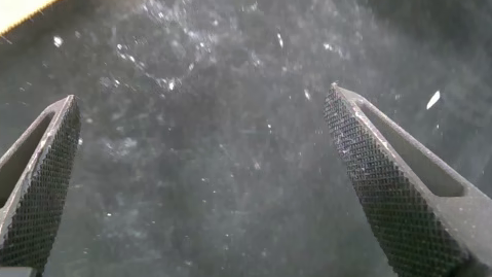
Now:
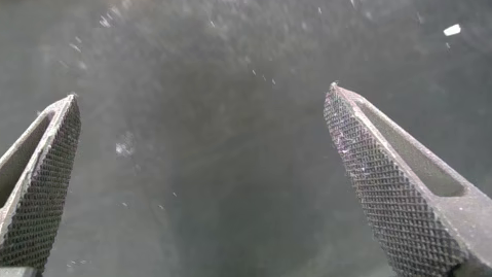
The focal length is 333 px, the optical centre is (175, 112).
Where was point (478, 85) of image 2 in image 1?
[488, 173]
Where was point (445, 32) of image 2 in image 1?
[427, 104]
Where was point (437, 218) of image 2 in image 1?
on the gripper
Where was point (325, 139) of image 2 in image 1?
out of view
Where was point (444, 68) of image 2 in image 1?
[445, 161]
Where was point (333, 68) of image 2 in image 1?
[319, 222]
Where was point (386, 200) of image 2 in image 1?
on the gripper
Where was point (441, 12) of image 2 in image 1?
[412, 75]
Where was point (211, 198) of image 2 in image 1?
out of view
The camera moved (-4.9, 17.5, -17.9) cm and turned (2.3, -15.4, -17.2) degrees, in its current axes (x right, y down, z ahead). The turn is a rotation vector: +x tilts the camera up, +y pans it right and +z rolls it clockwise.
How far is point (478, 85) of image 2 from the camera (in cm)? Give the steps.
Same point in image 1: (488, 173)
Lens distortion: too large to triangulate
Estimated depth ≈ 37.3 cm
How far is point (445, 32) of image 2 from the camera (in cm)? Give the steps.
Same point in image 1: (427, 104)
Lens distortion: small
Corrected for the turn = (427, 104) rotated by (-2.3, 15.4, 17.2) degrees = (594, 231)
Shift in y = 231 - 32 = 199 px
Pixels from centre = 231 - 112 = 119 px
Depth = (focal length × move down - pixels from centre × move ahead) / shift = (333 × 17.5 - 119 × (-17.9)) / 199 = (5827.5 - (-2130.1)) / 199 = 7957.6 / 199 = 40.0 cm
